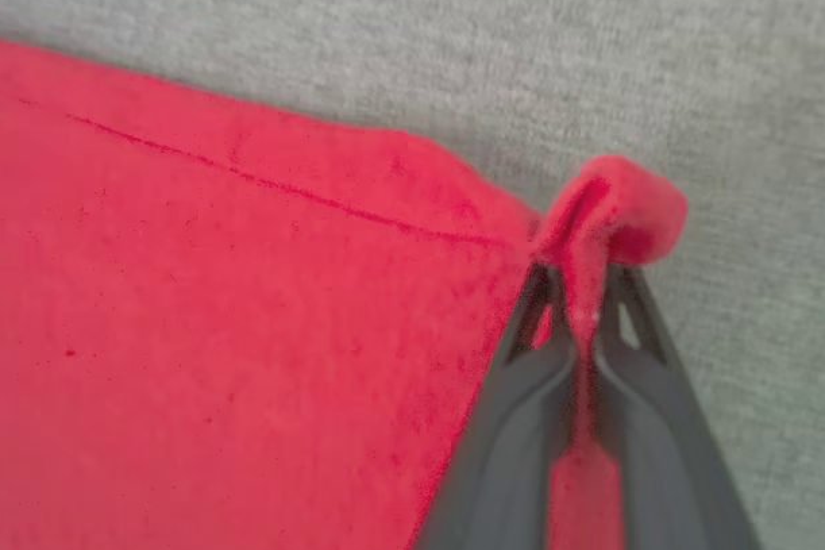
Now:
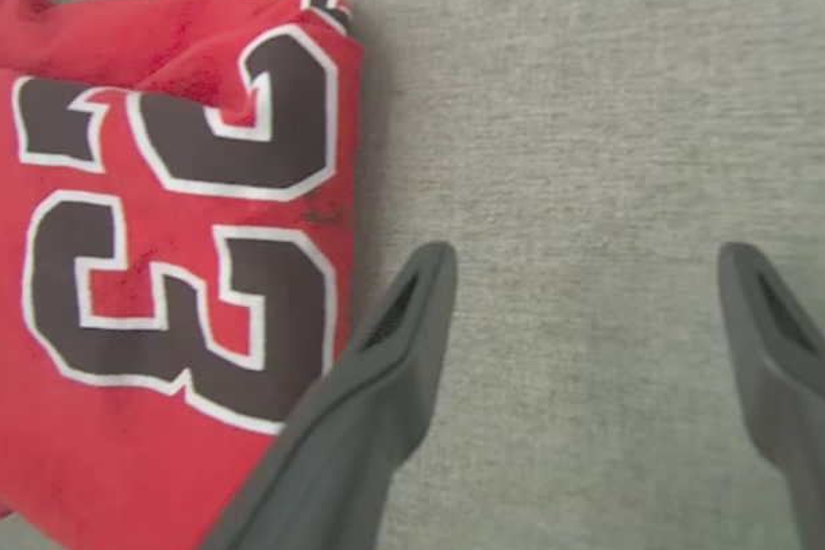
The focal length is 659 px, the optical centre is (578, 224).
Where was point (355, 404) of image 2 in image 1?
on the gripper
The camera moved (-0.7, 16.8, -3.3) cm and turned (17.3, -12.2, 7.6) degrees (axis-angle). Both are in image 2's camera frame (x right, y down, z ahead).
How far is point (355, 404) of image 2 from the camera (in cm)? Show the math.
Match in image 1: it moves with the camera, so can't triangulate
Estimated depth ~ 7.6 cm
